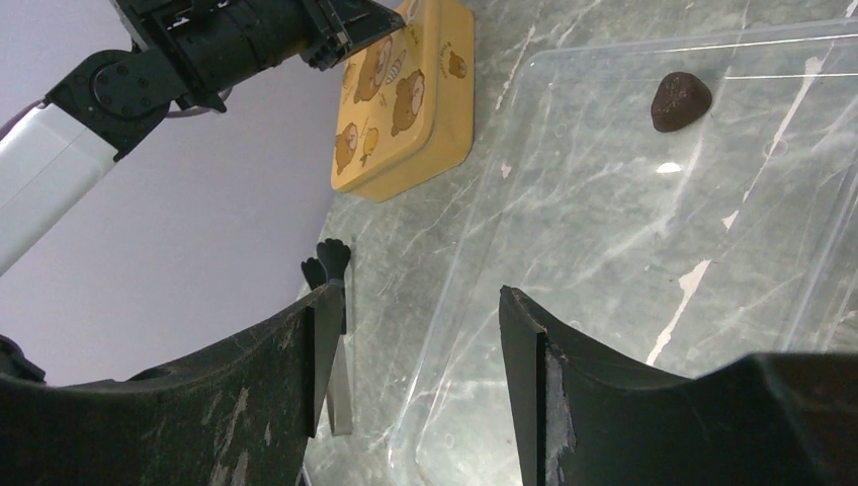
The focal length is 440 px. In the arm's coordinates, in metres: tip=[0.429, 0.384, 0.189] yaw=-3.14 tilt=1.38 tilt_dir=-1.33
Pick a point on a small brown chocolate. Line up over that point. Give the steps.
Small brown chocolate: at (683, 95)
Going straight down, the gripper lands at: (664, 346)
Gap right in the picture ≈ 0.048 m
Gap up in the picture ≈ 0.133 m
Picture right, in the arm's axes = (cos(yaw), sin(yaw)) = (cos(-3.14), sin(-3.14)) = (-1.000, -0.002)
Picture up, in the arm's axes = (-sin(yaw), cos(yaw)) = (0.002, -1.000)
Move = gap right × picture right + gap up × picture up = 0.048 × (-1.000, -0.002) + 0.133 × (0.002, -1.000) = (-0.048, -0.133) m
New position = tip + move = (0.429, 0.384) + (-0.048, -0.133) = (0.381, 0.251) m
Length of the move = √((-0.048)² + (-0.133)²) = 0.141 m
Lined up before the move (within 0.02 m)? 0.141 ≥ 0.02, so no
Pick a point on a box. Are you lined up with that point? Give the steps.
Box: at (406, 100)
Going straight down, the gripper lands at: (664, 346)
Gap right in the picture ≈ -0.159 m
Gap up in the picture ≈ 0.240 m
Picture right, in the arm's axes = (cos(yaw), sin(yaw)) = (cos(-3.14), sin(-3.14)) = (-1.000, -0.002)
Picture up, in the arm's axes = (-sin(yaw), cos(yaw)) = (0.002, -1.000)
Move = gap right × picture right + gap up × picture up = -0.159 × (-1.000, -0.002) + 0.240 × (0.002, -1.000) = (0.159, -0.240) m
New position = tip + move = (0.429, 0.384) + (0.159, -0.240) = (0.588, 0.144) m
Length of the move = √(0.159² + (-0.240)²) = 0.288 m
Lined up (within 0.02 m)? 0.288 ≥ 0.02, so no
